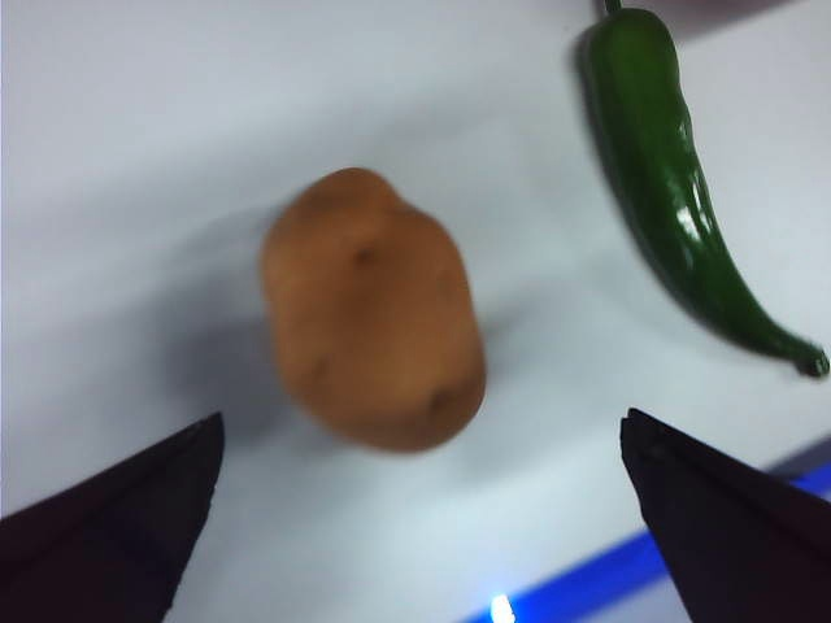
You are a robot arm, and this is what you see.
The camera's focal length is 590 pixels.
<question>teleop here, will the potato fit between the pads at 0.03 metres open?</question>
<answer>no</answer>
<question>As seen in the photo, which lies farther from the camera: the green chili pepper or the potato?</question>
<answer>the green chili pepper</answer>
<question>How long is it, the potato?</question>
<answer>0.092 metres</answer>
